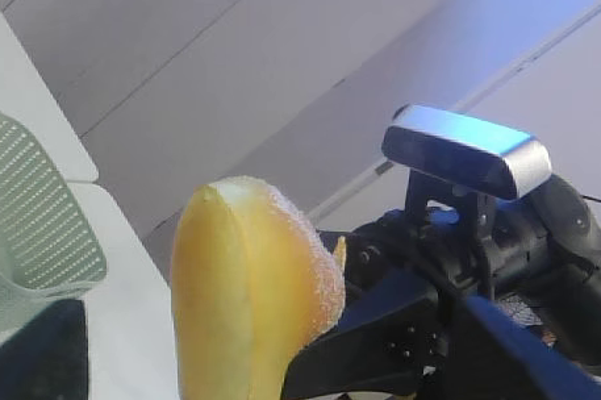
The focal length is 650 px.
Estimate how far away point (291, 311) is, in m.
0.260
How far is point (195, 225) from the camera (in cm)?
27.3
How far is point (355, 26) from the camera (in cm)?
174.8
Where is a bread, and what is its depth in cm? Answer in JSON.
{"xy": [258, 286], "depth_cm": 25.2}
